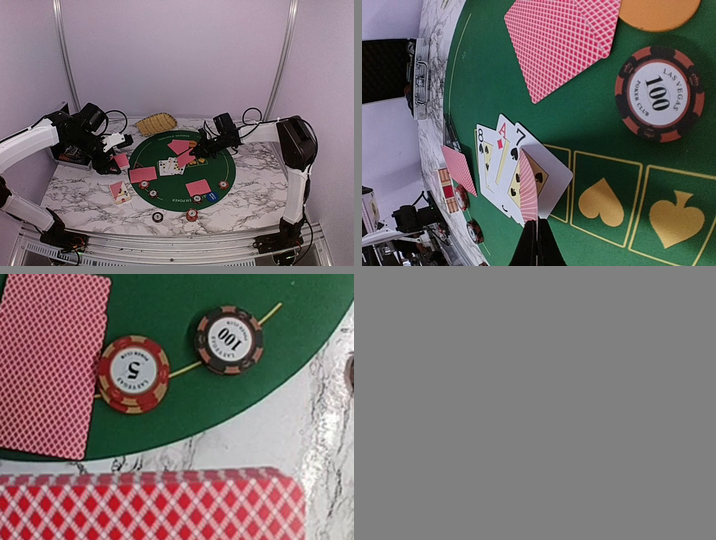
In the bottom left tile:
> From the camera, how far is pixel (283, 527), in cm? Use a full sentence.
Pixel (283, 527) has a depth from the camera of 7.3 cm.
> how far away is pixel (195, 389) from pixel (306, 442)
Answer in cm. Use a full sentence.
Measured in 3D, the distance from pixel (306, 442) to pixel (195, 389) is 7.7 cm.
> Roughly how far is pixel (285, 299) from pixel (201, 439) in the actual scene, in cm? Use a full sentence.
A straight line from pixel (285, 299) to pixel (201, 439) would be 10.2 cm long.
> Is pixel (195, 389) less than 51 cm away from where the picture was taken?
yep
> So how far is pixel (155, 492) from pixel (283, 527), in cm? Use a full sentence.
The real-world distance between pixel (155, 492) and pixel (283, 527) is approximately 2.4 cm.
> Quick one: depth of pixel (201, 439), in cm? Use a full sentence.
Relative to the camera, pixel (201, 439) sits at a depth of 25.4 cm.
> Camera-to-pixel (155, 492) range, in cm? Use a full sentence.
The distance between the camera and pixel (155, 492) comes out to 7.0 cm.
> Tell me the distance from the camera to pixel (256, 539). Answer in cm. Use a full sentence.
The distance from the camera to pixel (256, 539) is 7.2 cm.
